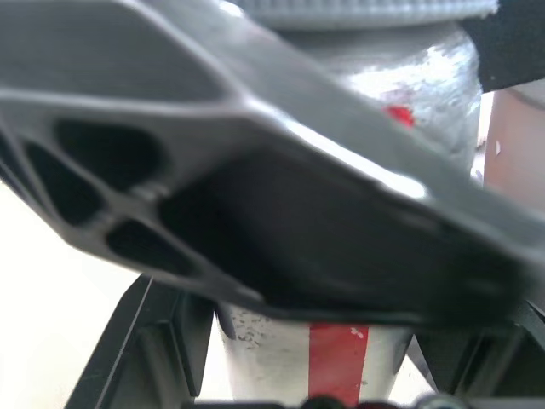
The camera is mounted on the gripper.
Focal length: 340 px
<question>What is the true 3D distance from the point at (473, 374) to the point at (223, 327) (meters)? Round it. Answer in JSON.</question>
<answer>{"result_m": 0.05}</answer>
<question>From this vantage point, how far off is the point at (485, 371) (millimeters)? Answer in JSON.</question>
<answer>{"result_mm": 65}</answer>
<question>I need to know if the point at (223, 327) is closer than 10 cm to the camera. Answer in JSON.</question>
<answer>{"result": true}</answer>
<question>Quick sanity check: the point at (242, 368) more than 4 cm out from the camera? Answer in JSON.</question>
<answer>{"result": true}</answer>
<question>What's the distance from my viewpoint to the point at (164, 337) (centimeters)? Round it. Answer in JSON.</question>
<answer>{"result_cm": 6}</answer>
